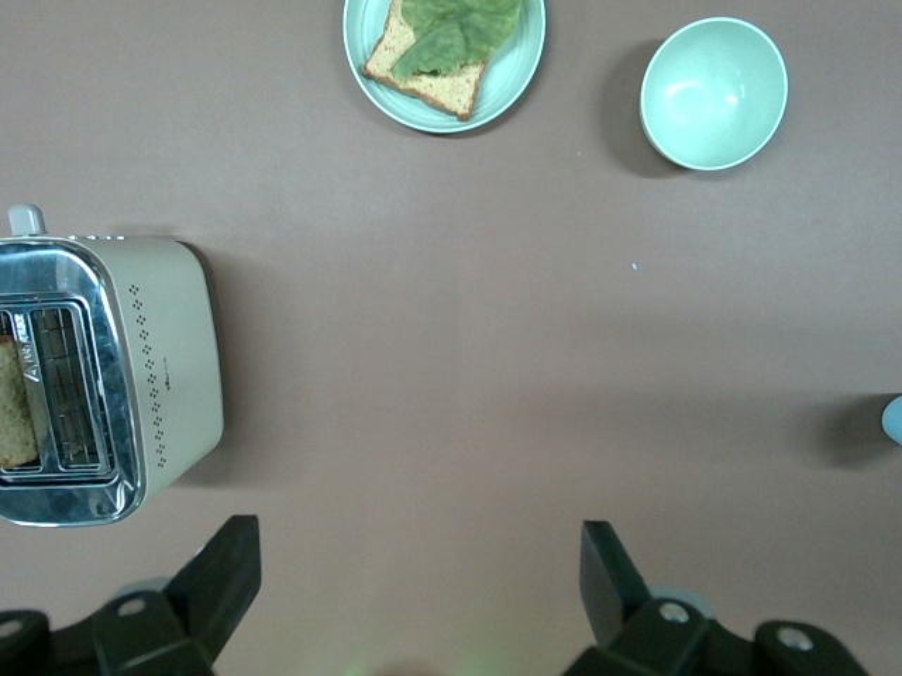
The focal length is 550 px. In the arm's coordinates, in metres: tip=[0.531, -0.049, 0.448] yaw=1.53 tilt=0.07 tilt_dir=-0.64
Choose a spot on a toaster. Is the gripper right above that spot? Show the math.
Toaster: pixel (104, 313)
Where the gripper would land: (462, 341)
Offset right in the picture: about -0.283 m
Offset up in the picture: about 0.052 m
Picture right, in the arm's axes = (cos(yaw), sin(yaw)) = (cos(1.53), sin(1.53)) = (0.041, 0.999)
Picture up, in the arm's axes = (-sin(yaw), cos(yaw)) = (-0.999, 0.041)
Move = offset right * picture right + offset up * picture up = -0.283 * (0.041, 0.999) + 0.052 * (-0.999, 0.041) = (-0.064, -0.281) m
Target = tip + move = (0.531, -0.049) + (-0.064, -0.281) = (0.467, -0.330) m
Distance to move = sqrt((-0.064)^2 + (-0.281)^2) = 0.288 m
Lined up (within 0.02 m)? 0.288 >= 0.02, so no
